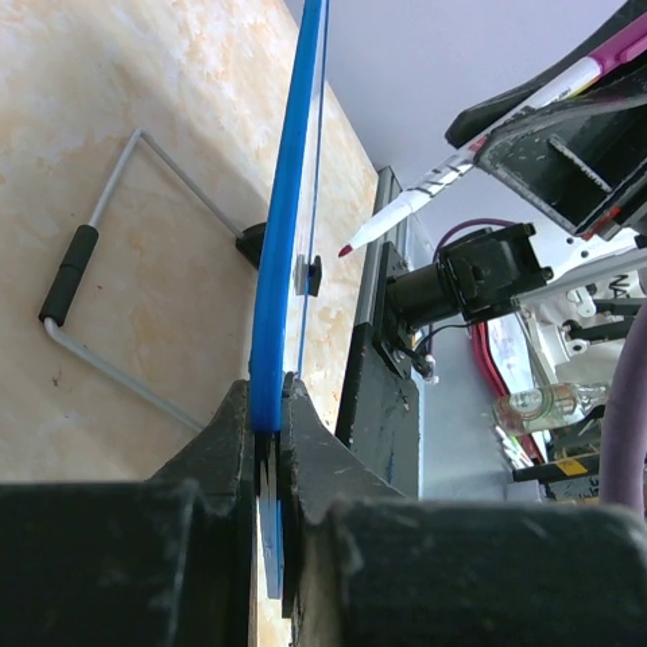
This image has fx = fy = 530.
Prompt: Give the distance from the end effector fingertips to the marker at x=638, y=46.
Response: Around 20 cm

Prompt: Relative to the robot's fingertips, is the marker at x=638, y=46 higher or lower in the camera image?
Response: Higher

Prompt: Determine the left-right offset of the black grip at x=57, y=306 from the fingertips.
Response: Left: 9 cm

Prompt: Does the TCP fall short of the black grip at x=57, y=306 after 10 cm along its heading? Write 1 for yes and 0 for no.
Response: 0

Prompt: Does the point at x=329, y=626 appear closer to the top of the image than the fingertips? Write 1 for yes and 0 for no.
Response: 0

